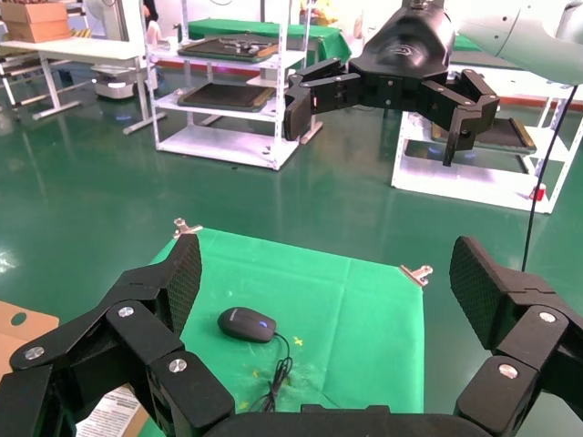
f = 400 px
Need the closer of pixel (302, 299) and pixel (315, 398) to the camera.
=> Looks like pixel (315, 398).
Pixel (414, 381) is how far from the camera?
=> Depth: 64.1 cm.
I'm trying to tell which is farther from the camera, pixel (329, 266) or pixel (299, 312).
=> Pixel (329, 266) is the more distant one.
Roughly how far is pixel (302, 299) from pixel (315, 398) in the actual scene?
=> About 20.9 cm apart.
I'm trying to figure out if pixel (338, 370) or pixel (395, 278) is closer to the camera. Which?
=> Pixel (338, 370) is nearer the lens.
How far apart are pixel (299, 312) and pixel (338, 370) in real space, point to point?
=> Somewhere around 13.8 cm.
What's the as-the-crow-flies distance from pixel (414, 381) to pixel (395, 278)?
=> About 25.1 cm apart.
